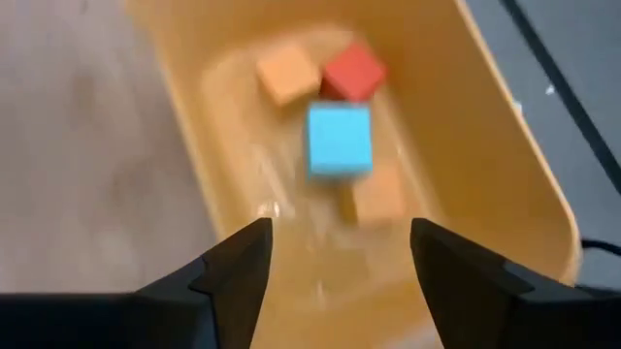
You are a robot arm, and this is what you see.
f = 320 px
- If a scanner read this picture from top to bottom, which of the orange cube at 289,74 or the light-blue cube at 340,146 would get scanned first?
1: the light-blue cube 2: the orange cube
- 2: the orange cube
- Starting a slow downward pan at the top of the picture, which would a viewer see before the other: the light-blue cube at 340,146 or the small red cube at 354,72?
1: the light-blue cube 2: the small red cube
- 2: the small red cube
